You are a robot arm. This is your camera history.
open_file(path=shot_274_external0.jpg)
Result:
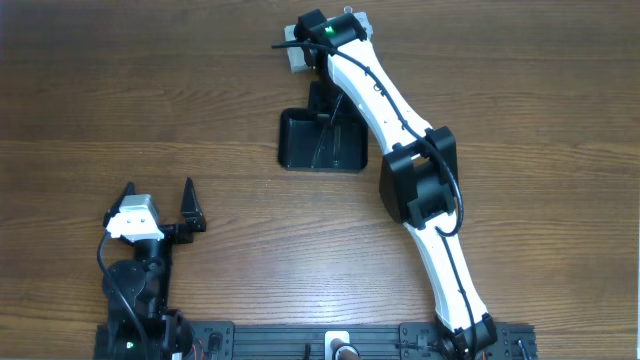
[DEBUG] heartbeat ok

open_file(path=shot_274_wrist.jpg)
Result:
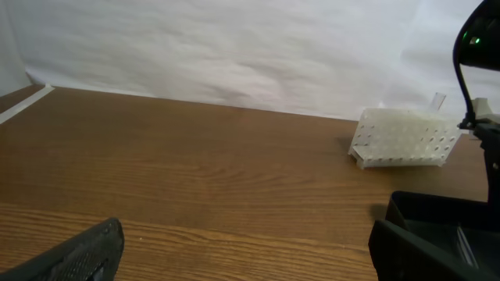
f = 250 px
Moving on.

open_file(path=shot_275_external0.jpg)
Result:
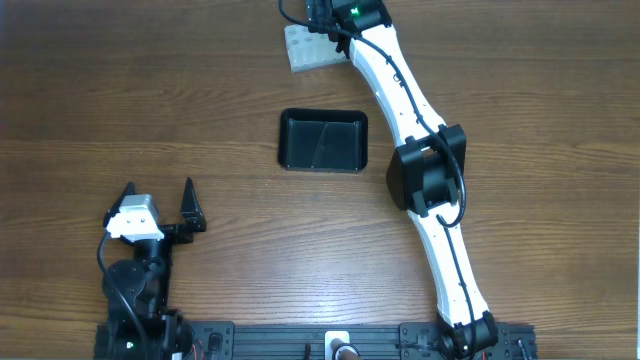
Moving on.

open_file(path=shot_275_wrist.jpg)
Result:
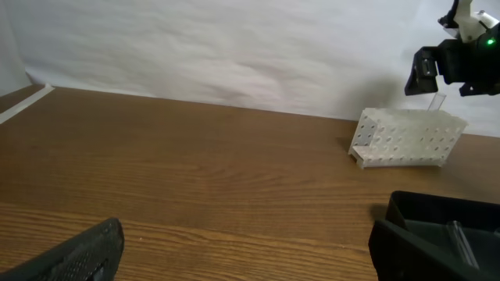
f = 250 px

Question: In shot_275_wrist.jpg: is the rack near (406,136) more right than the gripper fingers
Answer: Yes

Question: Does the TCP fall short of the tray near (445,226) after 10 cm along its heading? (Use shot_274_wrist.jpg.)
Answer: Yes

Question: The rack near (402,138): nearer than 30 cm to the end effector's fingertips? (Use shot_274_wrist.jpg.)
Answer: No

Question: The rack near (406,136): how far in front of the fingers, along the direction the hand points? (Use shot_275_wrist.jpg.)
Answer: 34.0 cm

